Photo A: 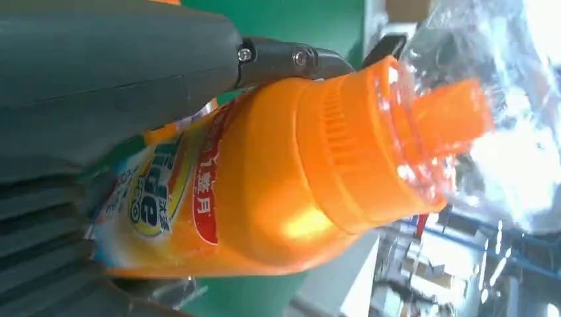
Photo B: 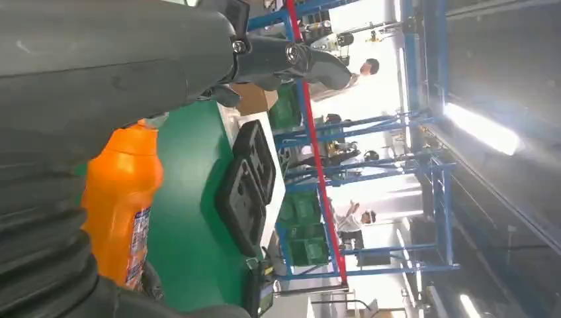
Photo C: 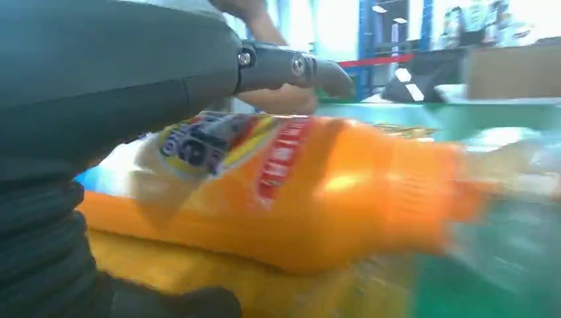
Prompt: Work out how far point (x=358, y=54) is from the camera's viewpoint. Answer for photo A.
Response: roughly 689 millimeters

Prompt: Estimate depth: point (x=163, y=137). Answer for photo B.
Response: roughly 557 millimeters

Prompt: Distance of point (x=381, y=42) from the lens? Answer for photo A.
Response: roughly 767 millimeters

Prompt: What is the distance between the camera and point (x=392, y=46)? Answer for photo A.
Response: roughly 757 millimeters

